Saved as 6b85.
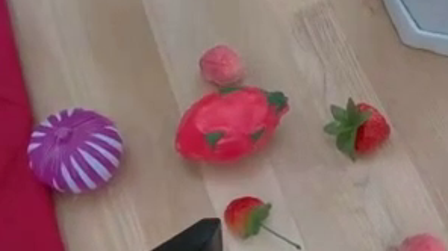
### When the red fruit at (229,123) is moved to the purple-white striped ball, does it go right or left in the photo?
Left

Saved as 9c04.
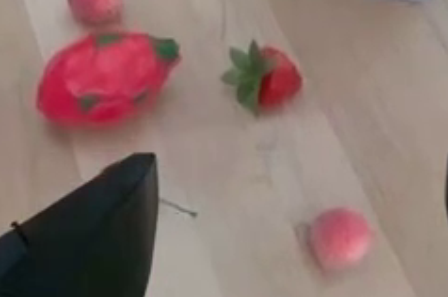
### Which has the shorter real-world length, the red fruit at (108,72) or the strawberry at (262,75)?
The strawberry

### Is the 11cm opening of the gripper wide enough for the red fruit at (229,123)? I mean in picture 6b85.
Yes

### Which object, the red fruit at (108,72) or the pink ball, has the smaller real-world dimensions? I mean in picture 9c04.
The pink ball

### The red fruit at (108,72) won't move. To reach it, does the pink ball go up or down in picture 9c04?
Up

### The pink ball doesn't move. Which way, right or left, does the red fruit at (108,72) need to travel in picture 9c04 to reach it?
Right

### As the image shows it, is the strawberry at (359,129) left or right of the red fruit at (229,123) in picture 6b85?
Right

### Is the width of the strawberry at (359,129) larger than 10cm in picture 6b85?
No

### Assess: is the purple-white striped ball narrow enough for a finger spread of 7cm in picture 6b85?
Yes

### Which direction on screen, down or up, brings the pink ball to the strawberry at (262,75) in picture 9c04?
Up

